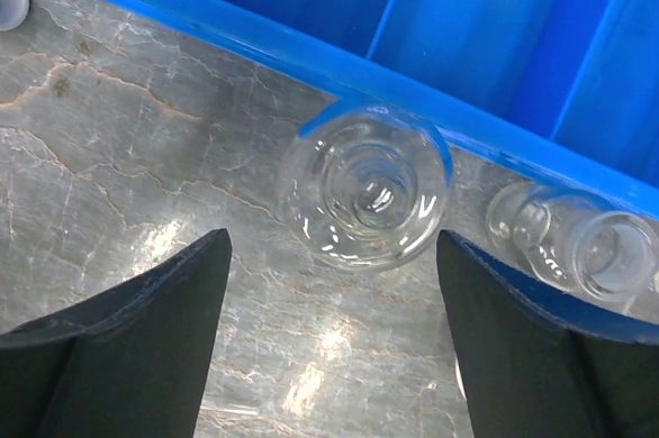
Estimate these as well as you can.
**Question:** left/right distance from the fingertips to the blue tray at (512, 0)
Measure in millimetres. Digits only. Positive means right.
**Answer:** 94

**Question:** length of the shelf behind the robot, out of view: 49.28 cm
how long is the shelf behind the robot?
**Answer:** 49.28 cm

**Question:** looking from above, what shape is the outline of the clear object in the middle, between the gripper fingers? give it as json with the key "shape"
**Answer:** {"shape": "round"}

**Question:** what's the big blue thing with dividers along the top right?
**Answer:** a blue plastic tray

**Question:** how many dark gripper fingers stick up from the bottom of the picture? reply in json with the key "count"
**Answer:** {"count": 2}

